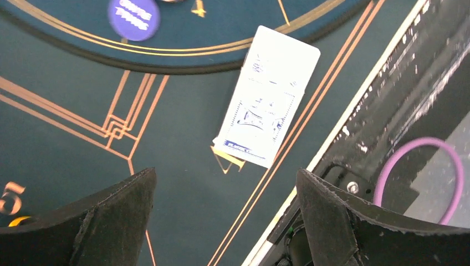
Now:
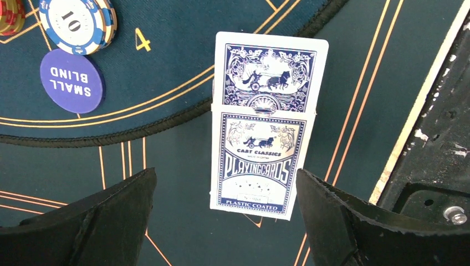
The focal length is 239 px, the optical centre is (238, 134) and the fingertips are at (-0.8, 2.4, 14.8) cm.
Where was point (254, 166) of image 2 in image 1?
[256, 119]
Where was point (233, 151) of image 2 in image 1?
[246, 105]
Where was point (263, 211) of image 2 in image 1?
[251, 156]
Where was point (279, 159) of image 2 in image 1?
[274, 118]
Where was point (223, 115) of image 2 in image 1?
[247, 77]
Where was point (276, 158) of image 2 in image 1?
[272, 117]
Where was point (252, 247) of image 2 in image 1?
[214, 191]
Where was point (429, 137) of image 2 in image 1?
[349, 134]
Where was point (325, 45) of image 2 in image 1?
[317, 51]
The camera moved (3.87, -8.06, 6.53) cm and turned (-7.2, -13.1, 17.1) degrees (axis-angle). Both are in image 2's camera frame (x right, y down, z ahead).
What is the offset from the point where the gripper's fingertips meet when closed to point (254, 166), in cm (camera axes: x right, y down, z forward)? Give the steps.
In image 1: (256, 119)
Lens distortion: small
Without the rotation = (256, 119) rotated by (7.2, 13.1, -17.1) degrees = (303, 74)
Disparity in y = 74 - 166 = -92 px
Pixels from centre = 74 - 134 = -60 px
Depth = (focal length * move down - pixels from centre * move ahead) / disparity = (239 * (-8.06) - (-60) * 6.53) / (-92) = (-1926.34 - (-391.8)) / (-92) = -1534.54 / (-92) = 16.7 cm
Right of the camera = (x - centre x) * depth / focal length = (254 - 238) * 16.7 / 239 = 1.1 cm
Down from the camera = (y - centre y) * depth / focal length = (166 - 134) * 16.7 / 239 = 2.2 cm
From the fingertips = (right, down, depth) - fingertips = (1.1, 2.2, 16.7) - (-0.8, 2.4, 14.8) = (1.9, -0.2, 1.9) cm
Would closing now pinch that exact spot? maybe
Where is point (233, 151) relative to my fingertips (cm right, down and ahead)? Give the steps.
In image 1: (246, 105)
Lens distortion: small
Without the rotation = (246, 105) rotated by (7.2, 13.1, -17.1) degrees = (288, 63)
Disparity in y = 63 - 151 = -88 px
Pixels from centre = 63 - 134 = -71 px
Depth = (focal length * move down - pixels from centre * move ahead) / disparity = (239 * (-8.06) - (-71) * 6.53) / (-88) = (-1926.34 - (-463.63)) / (-88) = -1462.71 / (-88) = 16.6 cm
Right of the camera = (x - centre x) * depth / focal length = (233 - 238) * 16.6 / 239 = -0.3 cm
Down from the camera = (y - centre y) * depth / focal length = (151 - 134) * 16.6 / 239 = 1.2 cm
From the fingertips = (right, down, depth) - fingertips = (-0.3, 1.2, 16.6) - (-0.8, 2.4, 14.8) = (0.5, -1.2, 1.8) cm
Would closing now pinch that exact spot? no
